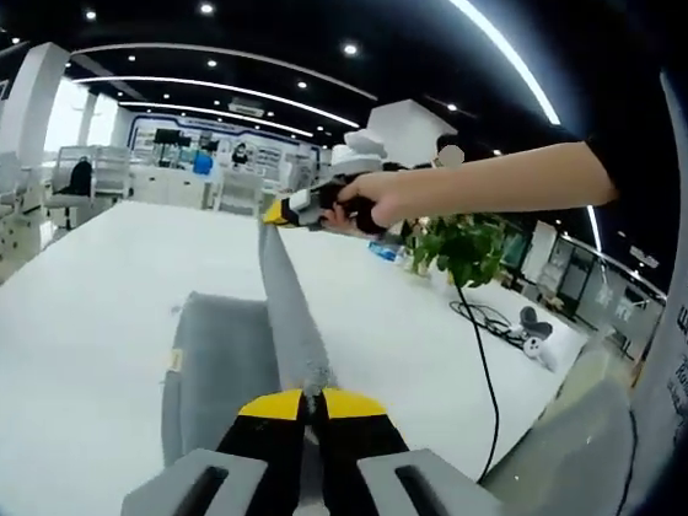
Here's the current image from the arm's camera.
Prompt: How much farther from the viewer is the point at (183, 203) than the point at (308, 211)?
Response: The point at (183, 203) is farther by 1958 mm.

Prompt: Depth to the plant @ (469, 246), please.
Response: It's about 811 mm away.

Prompt: Which one is more distant from the lens: the point at (418, 250) or the point at (363, 85)?
Response: It's the point at (363, 85).

Prompt: Seen from the camera, which is farther off, the point at (204, 274) or the point at (216, 205)?
Response: The point at (216, 205) lies farther out.

Prompt: Estimate the camera's range to the point at (344, 332).
Response: It's roughly 451 mm from the lens.

